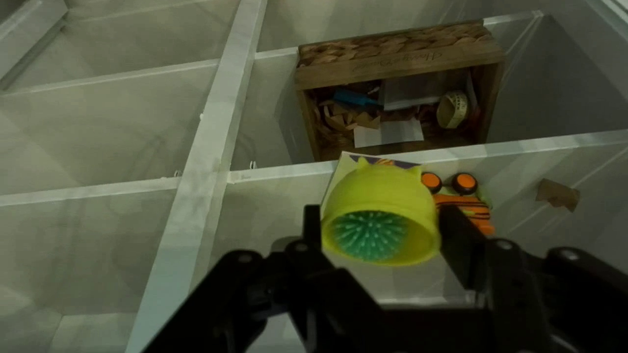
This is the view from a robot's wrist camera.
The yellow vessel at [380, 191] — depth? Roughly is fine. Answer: 16 cm
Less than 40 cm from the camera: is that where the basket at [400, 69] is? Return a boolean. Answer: False
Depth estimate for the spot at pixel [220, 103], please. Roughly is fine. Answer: 52 cm
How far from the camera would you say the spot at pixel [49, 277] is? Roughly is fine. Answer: 66 cm
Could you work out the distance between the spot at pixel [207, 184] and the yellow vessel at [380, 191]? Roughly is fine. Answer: 29 cm
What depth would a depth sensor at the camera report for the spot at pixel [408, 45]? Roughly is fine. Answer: 54 cm
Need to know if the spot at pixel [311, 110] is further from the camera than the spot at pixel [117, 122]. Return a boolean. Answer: False
